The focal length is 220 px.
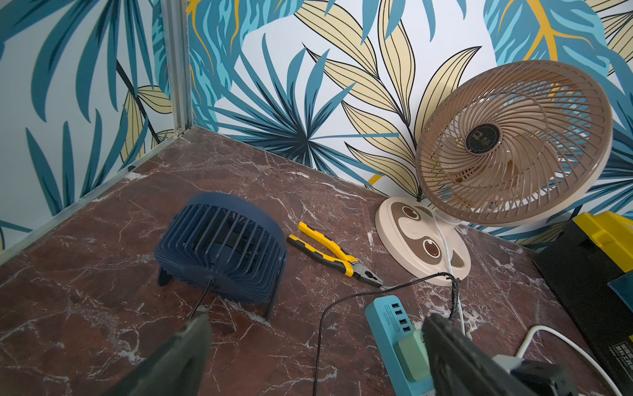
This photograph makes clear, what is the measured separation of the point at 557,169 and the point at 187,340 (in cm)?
41.9

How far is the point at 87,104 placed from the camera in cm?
35.0

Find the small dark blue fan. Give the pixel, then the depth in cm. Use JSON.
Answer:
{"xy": [222, 247], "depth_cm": 20.3}

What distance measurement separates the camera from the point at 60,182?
34.6 centimetres

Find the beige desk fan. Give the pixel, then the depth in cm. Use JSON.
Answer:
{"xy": [507, 144], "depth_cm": 32.5}

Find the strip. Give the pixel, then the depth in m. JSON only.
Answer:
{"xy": [387, 326], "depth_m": 0.310}

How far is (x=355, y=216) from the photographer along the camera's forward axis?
0.50 meters

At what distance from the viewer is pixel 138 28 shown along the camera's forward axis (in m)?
0.39

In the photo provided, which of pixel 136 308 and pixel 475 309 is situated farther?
pixel 475 309

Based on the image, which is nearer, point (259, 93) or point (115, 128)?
point (115, 128)

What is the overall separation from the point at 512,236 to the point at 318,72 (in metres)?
0.70

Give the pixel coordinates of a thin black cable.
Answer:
(342, 298)

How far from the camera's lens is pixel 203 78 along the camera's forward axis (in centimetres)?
52.2

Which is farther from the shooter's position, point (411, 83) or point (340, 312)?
point (411, 83)

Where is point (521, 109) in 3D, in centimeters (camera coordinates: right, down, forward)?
(29.9, -11.9, 32.1)

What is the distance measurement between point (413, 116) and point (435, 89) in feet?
0.21

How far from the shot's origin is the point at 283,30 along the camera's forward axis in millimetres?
449

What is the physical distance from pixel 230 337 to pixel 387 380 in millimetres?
210

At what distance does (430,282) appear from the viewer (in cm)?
42.7

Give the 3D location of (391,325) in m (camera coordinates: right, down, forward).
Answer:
(0.106, 0.169, 0.312)

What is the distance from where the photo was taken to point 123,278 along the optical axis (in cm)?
28.0
